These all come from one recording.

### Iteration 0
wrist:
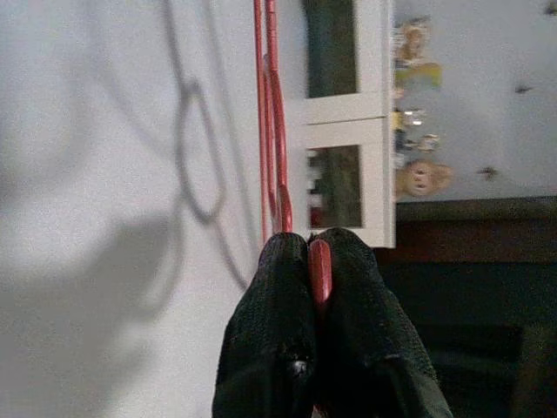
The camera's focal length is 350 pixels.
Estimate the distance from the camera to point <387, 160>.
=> 89.7 centimetres
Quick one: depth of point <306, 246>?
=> 8.7 centimetres
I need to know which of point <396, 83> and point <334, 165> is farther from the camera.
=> point <396, 83>

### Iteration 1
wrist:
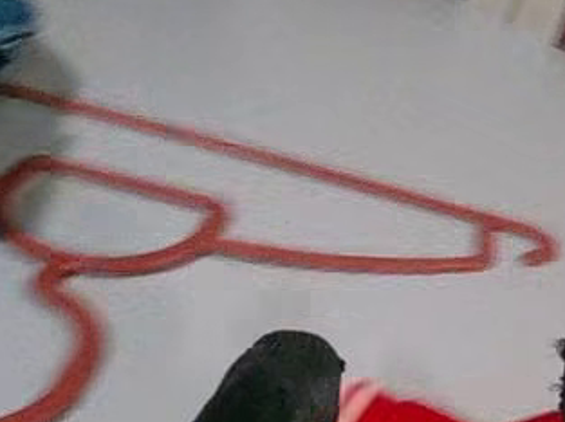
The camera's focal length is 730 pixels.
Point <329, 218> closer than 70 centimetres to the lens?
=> yes
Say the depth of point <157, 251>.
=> 24.6 centimetres
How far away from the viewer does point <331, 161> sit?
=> 33.9 centimetres

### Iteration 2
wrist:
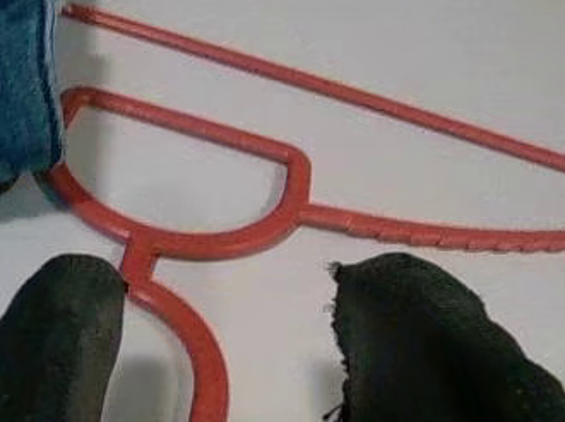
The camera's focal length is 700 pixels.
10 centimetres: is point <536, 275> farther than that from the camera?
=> yes
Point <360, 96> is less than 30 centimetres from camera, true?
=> yes
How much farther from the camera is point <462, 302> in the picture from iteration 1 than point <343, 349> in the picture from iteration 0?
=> 19.7 centimetres

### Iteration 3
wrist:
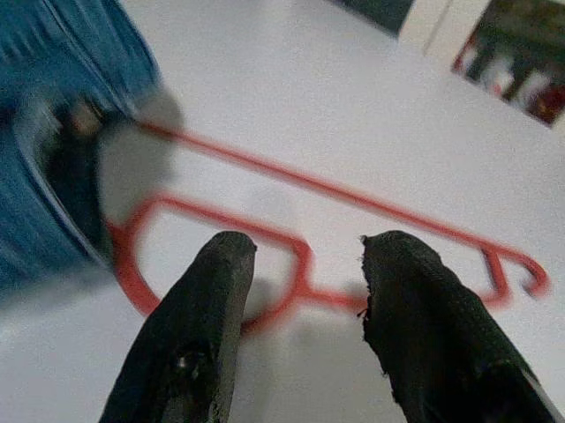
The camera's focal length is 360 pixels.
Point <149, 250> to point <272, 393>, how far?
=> 6.9 centimetres
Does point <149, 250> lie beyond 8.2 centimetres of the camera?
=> yes
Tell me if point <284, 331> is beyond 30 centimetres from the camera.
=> no
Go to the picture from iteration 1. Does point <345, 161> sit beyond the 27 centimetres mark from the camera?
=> yes
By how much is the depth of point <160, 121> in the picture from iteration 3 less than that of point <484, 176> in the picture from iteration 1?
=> 15.1 centimetres
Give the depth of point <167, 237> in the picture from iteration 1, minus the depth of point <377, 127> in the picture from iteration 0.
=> -61.3 centimetres
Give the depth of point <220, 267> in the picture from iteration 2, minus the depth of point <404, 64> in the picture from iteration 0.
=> -87.7 centimetres
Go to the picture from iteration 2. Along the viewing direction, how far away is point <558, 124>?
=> 29.9 centimetres
